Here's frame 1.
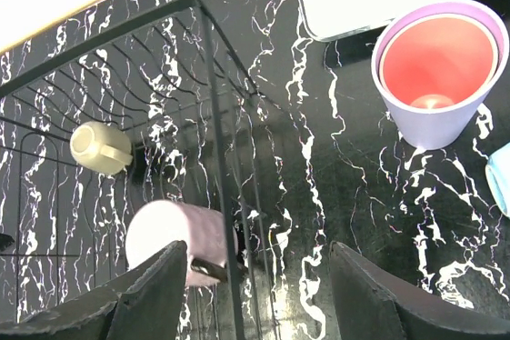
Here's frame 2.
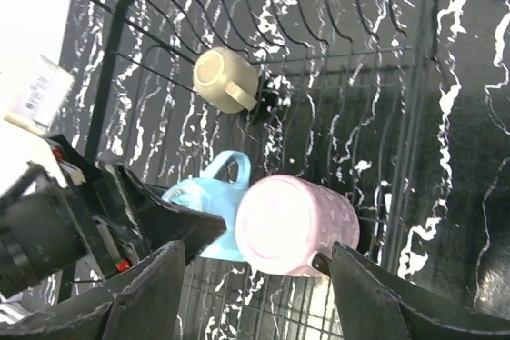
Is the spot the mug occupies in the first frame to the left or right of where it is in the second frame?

left

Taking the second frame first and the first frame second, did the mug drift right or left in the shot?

left

